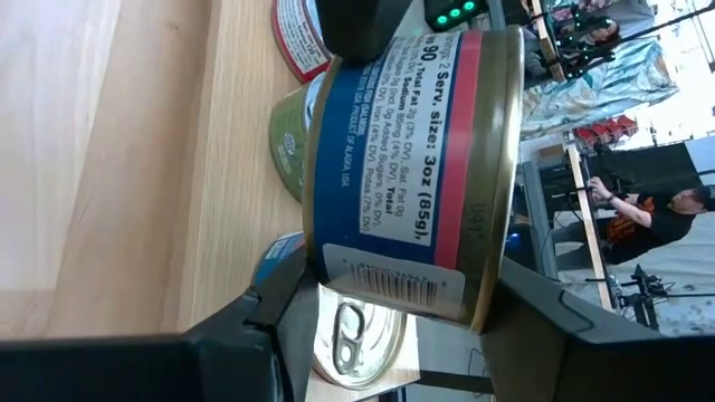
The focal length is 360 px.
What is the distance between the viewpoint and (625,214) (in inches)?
102.77

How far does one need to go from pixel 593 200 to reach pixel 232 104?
2920mm

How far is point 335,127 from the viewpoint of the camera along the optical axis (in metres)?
0.083

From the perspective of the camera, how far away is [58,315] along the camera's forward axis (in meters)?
0.156

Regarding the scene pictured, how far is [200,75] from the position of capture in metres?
0.238

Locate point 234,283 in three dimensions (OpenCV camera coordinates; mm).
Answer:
(-60, 41, 179)

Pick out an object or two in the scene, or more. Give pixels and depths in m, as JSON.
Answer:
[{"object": "green tin", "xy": [288, 142], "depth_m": 0.204}]

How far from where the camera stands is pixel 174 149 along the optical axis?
0.701ft

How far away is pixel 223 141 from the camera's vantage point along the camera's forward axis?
0.628ft

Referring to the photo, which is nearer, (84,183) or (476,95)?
(476,95)

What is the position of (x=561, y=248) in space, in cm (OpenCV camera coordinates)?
(148.8, 35.6, 260.9)

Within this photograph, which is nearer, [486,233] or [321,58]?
[486,233]

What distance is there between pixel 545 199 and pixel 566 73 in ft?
3.851

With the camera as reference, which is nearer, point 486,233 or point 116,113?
point 486,233

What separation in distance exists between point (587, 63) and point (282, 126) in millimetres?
3589

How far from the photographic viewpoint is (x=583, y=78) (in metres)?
3.668

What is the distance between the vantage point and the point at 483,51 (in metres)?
0.079

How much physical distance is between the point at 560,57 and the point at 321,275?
3.303m
